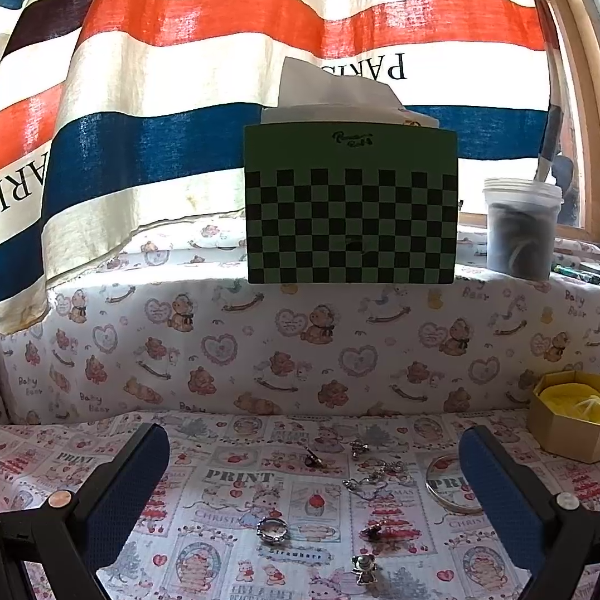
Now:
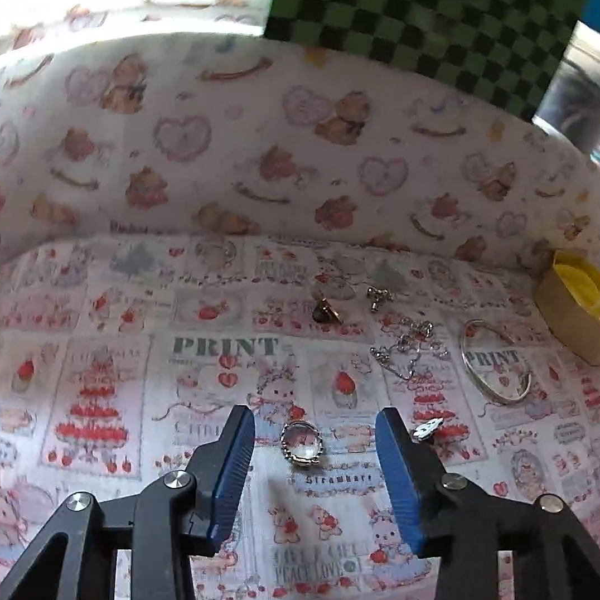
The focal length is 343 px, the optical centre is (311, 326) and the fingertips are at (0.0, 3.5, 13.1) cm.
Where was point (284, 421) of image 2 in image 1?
[264, 517]
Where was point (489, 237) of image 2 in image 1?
[469, 387]
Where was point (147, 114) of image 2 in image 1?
[196, 332]
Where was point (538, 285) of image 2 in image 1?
[529, 413]
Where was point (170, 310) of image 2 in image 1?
[210, 456]
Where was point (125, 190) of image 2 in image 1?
[188, 382]
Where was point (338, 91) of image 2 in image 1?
[309, 307]
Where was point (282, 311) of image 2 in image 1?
[282, 459]
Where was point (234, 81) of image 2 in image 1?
[244, 310]
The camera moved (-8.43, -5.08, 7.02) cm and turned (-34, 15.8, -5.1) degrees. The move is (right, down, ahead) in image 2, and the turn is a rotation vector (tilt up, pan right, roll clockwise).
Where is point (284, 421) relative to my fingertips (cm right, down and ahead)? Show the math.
Same point in image 1: (264, 517)
Lens distortion: too large to triangulate
Estimated depth ≈ 15.0 cm
Right of the camera = (x - centre x) * depth / focal length = (284 - 311) * 15.0 / 343 = -1.2 cm
Down from the camera = (y - centre y) * depth / focal length = (421 - 326) * 15.0 / 343 = 4.2 cm
Offset = (right, down, depth) - fingertips = (-1.2, 4.2, 15.0) - (0.0, 3.5, 13.1) = (-1.2, 0.7, 1.9) cm
If I closed now, would that point be between the fingertips? no
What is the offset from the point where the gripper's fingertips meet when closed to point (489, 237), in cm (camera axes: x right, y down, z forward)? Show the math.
Same point in image 1: (469, 387)
Lens distortion: too large to triangulate
Estimated depth ≈ 26.2 cm
Right of the camera ≈ 15.5 cm
Down from the camera ≈ -7.7 cm
Offset = (right, down, depth) - fingertips = (15.5, -7.7, 26.2) - (0.0, 3.5, 13.1) = (15.5, -11.2, 13.1) cm
If I closed now, would that point be between the fingertips? no
